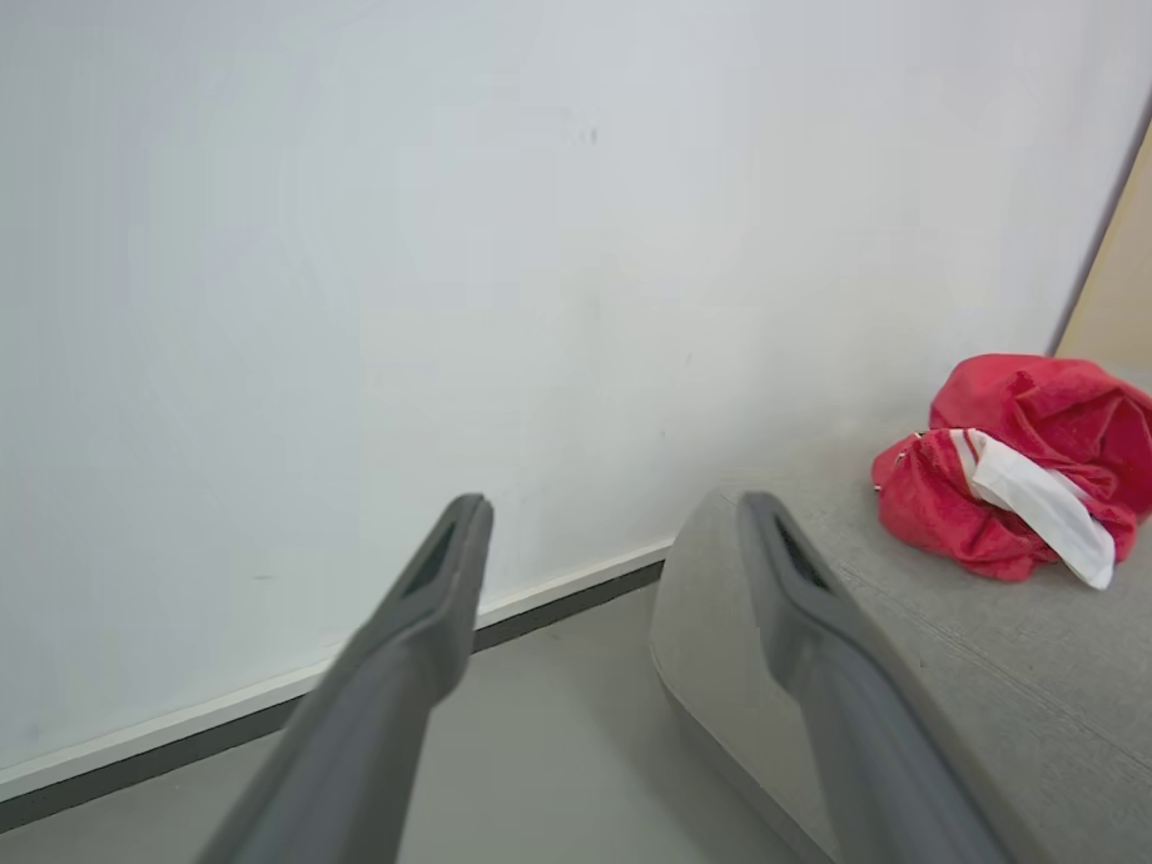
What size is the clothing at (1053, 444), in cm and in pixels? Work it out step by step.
Actual size ≈ 16.6 cm
Edges: (957, 562), (1110, 375)
Size in pixels = √((1110 - 957)² + (562 - 375)²) = 242 px
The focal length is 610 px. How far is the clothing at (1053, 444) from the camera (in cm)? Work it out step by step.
Depth = focal length × actual size / size in pixels = 610 × 16.6 / 242 = 41.8 cm
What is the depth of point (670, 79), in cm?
58.0
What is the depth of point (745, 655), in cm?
54.3
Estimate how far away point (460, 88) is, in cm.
48.5
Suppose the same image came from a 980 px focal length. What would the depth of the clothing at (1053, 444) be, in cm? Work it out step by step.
Depth = focal length × actual size / size in pixels = 980 × 16.6 / 242 = 67.2 cm
